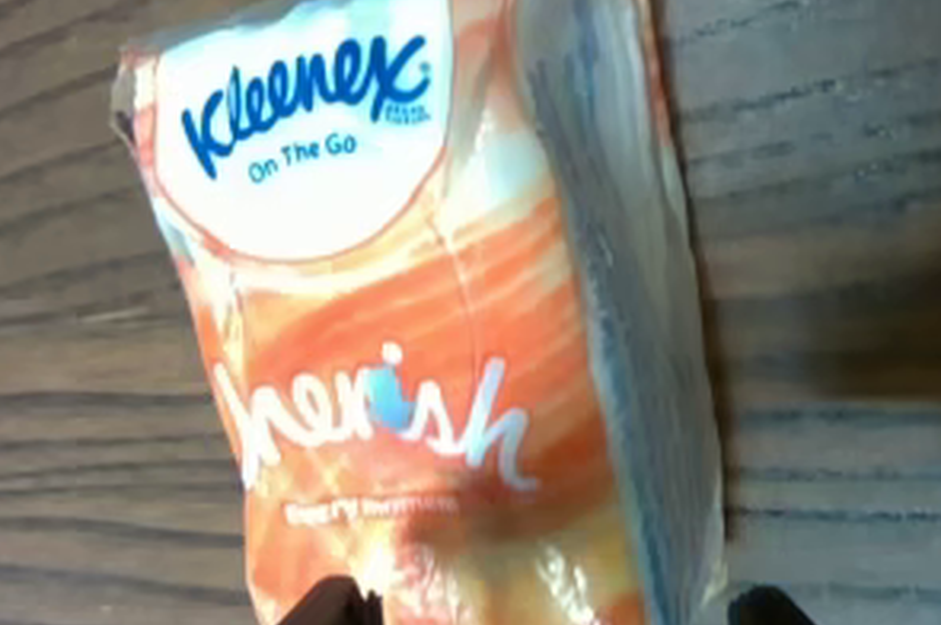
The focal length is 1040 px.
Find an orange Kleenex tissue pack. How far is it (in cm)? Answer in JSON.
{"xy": [400, 135], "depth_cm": 9.0}
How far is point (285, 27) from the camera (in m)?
0.096
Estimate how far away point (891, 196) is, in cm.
10.7
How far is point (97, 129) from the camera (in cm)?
14.2
